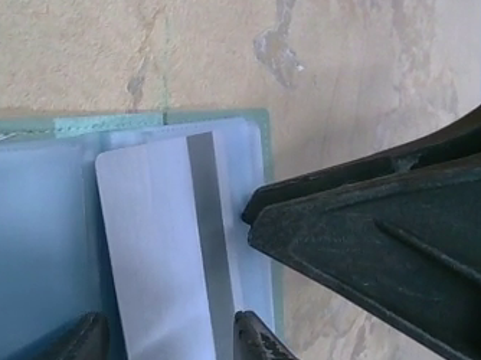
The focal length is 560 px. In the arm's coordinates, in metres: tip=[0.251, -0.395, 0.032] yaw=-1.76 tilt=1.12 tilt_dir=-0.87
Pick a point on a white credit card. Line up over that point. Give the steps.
White credit card: pixel (157, 267)
Spot straight below the gripper: (139, 318)
Offset right in the picture ≈ 0.006 m
Offset up in the picture ≈ 0.013 m
Picture right, in the arm's axes = (cos(yaw), sin(yaw)) = (cos(-1.76), sin(-1.76)) = (-0.188, -0.982)
Picture up, in the arm's axes = (-sin(yaw), cos(yaw)) = (0.982, -0.188)
Move = offset right × picture right + offset up × picture up = 0.006 × (-0.188, -0.982) + 0.013 × (0.982, -0.188) = (0.012, -0.008) m
Goal = tip + move = (0.251, -0.395) + (0.012, -0.008) = (0.263, -0.403) m
Length of the move = √(0.012² + (-0.008)²) = 0.014 m
Lined up before the move (within 0.02 m)? 0.014 < 0.02, so yes
